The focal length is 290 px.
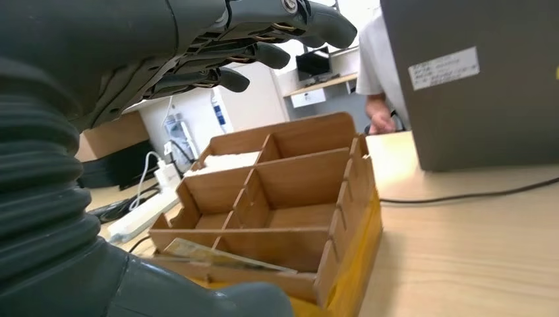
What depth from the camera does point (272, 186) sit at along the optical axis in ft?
0.819
